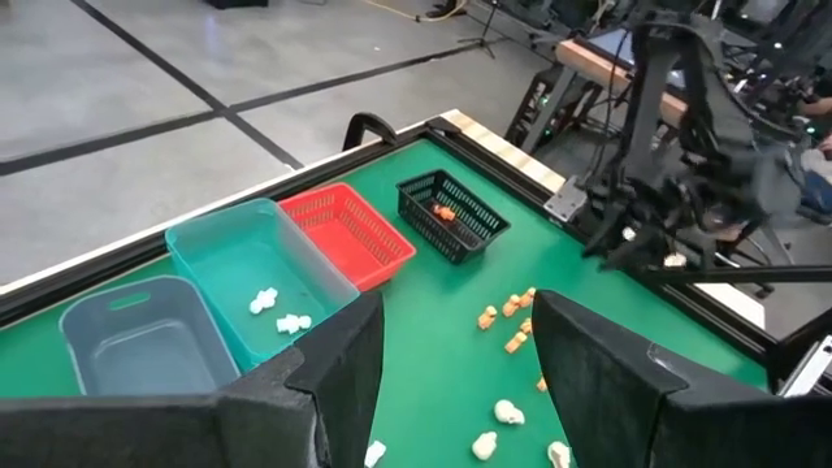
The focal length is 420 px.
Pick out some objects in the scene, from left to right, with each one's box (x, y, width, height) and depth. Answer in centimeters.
- gray plastic bin: [60, 277, 179, 118]; 41.1 cm
- teal plastic bin: [165, 199, 194, 173]; 50.7 cm
- white toy figure: [276, 315, 24, 19]; 46.2 cm
- red plastic basket: [280, 183, 136, 108]; 59.4 cm
- black plastic basket: [396, 170, 114, 94]; 68.2 cm
- orange toy figure: [433, 204, 22, 17]; 68.0 cm
- white toy figure: [472, 432, 25, 30]; 42.7 cm
- orange toy figure: [478, 306, 20, 24]; 55.0 cm
- white toy figure: [494, 399, 31, 26]; 46.3 cm
- orange toy figure: [503, 295, 17, 22]; 58.1 cm

